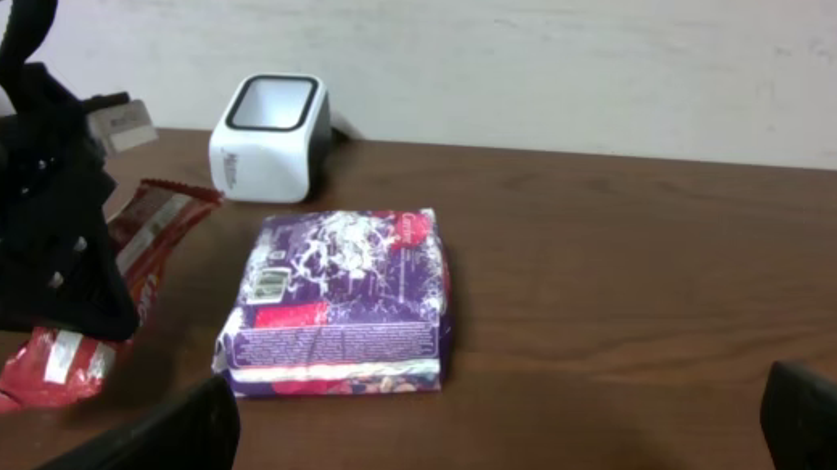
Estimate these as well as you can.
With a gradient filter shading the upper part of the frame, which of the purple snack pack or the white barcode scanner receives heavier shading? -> the white barcode scanner
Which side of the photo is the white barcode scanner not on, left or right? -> right
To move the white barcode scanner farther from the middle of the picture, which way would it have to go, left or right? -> left
